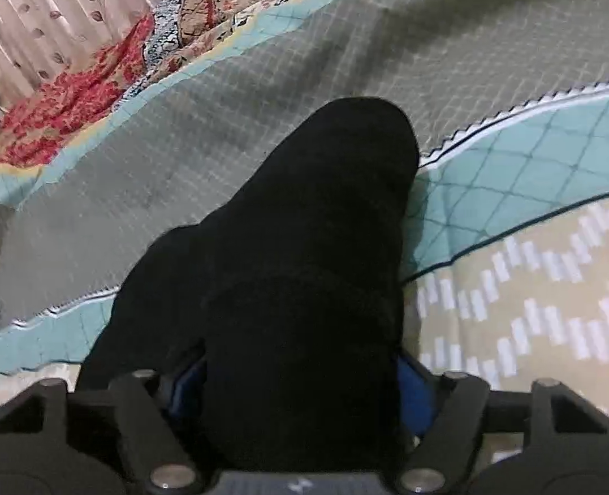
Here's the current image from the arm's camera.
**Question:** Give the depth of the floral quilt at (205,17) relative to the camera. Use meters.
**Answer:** around 0.778 meters

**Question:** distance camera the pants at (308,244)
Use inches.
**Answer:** around 5.2 inches

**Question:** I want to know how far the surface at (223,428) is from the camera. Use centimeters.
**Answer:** around 9.8 centimeters

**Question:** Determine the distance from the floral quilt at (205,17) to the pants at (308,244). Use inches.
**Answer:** around 32.7 inches

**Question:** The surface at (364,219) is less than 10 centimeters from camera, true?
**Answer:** no

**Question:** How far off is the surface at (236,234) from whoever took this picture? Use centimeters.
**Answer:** around 14.4 centimeters

